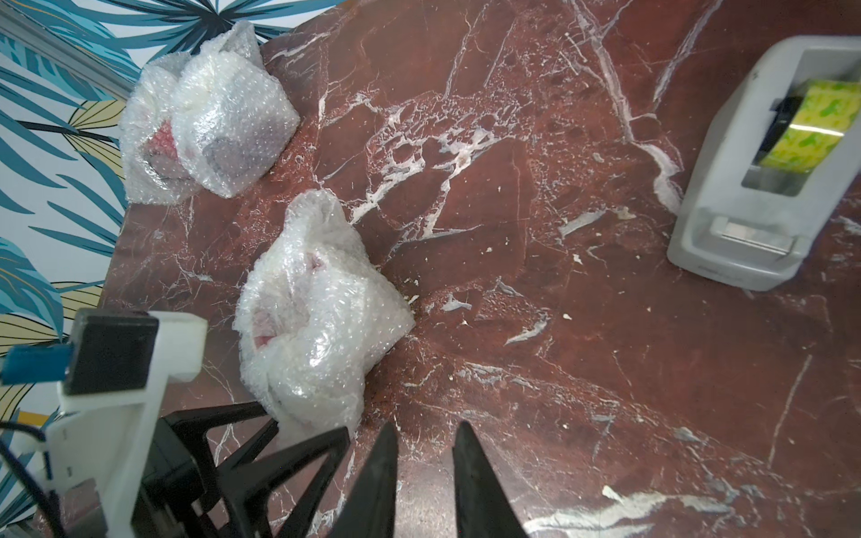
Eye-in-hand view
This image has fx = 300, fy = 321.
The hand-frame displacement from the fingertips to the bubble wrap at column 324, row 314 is 6.5 cm to the left, 2.6 cm down and 9.8 cm forward.
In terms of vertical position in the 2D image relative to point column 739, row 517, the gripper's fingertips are further up.
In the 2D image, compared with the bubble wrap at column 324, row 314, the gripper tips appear lower.
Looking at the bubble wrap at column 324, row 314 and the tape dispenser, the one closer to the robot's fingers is the bubble wrap.
